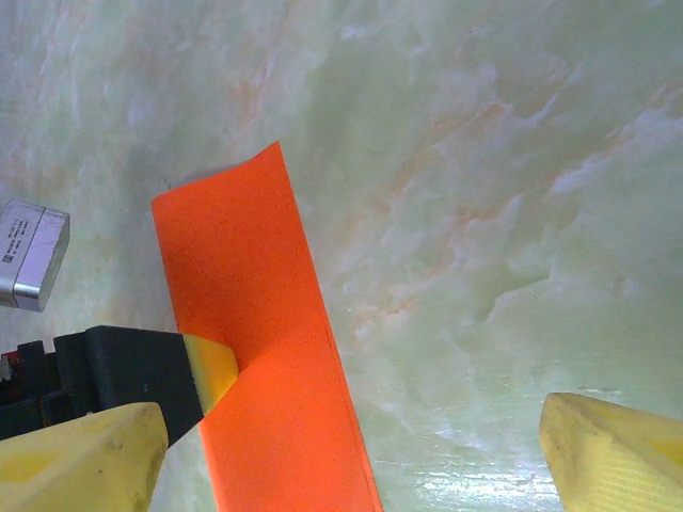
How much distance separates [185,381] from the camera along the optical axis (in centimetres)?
17.4

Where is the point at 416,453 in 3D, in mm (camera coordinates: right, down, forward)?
(29, 80, 167)

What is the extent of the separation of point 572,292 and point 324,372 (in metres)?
0.111

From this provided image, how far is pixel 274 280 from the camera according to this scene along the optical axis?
0.690 ft

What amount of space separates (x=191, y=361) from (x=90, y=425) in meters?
0.102

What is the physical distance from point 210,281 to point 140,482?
16.5 centimetres

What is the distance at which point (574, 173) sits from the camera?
129mm

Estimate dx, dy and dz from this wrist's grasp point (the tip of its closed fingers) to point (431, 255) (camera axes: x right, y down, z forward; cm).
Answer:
(3.2, -3.7, 6.6)

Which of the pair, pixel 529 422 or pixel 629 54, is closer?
pixel 629 54

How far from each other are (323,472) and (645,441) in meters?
0.158

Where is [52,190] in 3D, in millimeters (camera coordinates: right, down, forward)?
(-268, -61, 378)

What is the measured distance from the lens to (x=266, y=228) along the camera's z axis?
212 millimetres

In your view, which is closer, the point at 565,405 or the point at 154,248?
the point at 565,405

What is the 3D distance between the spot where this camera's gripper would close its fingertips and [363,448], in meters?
0.102

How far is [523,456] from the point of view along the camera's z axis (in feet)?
0.467

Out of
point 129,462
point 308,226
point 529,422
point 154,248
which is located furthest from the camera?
point 154,248

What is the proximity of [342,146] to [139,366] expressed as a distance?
0.123 meters

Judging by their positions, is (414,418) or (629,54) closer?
(629,54)

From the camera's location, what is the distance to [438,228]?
0.157 metres

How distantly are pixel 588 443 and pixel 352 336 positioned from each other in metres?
0.115

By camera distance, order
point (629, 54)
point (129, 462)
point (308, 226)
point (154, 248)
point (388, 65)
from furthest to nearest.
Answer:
point (154, 248), point (308, 226), point (388, 65), point (629, 54), point (129, 462)

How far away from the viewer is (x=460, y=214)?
0.498ft

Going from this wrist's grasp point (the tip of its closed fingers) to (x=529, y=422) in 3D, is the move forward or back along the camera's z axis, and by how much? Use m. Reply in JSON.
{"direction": "forward", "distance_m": 0.048}

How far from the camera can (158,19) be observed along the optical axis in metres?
0.262

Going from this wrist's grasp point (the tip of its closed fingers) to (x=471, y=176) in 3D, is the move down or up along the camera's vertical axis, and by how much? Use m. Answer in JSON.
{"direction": "up", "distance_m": 0.065}

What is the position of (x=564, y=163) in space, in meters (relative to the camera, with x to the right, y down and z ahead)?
(0.070, -0.030, 0.131)

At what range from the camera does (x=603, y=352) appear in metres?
0.127
